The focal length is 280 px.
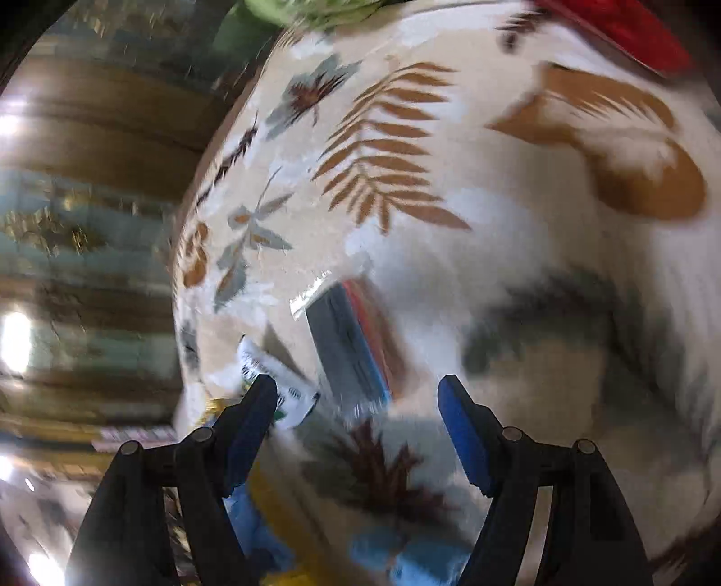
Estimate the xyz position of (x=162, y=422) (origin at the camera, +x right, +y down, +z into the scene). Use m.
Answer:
(-1.775, 1.068, 1.915)

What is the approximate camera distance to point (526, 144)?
0.115 m

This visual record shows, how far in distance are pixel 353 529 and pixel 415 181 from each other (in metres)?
0.247

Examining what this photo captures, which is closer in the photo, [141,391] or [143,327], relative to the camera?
[143,327]

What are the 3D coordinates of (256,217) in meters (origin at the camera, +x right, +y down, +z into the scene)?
(-0.107, -0.092, 0.271)

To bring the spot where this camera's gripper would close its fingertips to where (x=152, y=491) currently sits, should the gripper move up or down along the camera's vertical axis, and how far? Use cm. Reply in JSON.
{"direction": "down", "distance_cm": 1.8}

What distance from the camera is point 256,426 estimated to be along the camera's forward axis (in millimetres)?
87

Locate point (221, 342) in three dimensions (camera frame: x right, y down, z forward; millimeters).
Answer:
(-137, 38, 256)

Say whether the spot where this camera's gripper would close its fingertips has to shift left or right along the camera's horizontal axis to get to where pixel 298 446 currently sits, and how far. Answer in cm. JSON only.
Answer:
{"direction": "left", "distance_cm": 4.8}

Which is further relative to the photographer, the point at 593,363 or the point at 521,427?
the point at 521,427

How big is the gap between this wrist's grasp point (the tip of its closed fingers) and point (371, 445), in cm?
6.2

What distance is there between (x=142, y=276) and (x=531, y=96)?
1.333 metres

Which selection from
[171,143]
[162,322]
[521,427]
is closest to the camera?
[521,427]

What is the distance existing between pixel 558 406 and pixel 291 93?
406 millimetres

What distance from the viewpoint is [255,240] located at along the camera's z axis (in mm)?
243

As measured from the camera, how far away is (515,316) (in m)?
0.117

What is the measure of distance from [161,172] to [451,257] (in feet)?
3.265

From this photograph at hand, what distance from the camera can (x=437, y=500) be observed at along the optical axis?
0.420 ft

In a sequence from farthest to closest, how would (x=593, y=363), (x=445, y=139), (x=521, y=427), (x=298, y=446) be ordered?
(x=298, y=446), (x=445, y=139), (x=521, y=427), (x=593, y=363)

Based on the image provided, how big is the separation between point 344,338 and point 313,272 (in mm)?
68

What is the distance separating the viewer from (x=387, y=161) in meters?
0.173

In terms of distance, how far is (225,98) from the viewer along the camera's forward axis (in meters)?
0.624

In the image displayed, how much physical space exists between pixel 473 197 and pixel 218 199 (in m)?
0.360

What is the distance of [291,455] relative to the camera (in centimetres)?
20.5

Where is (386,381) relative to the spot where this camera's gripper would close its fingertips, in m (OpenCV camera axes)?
(0.014, 0.003, 0.013)

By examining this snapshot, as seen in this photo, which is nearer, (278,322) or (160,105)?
(278,322)

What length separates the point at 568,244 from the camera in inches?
3.90
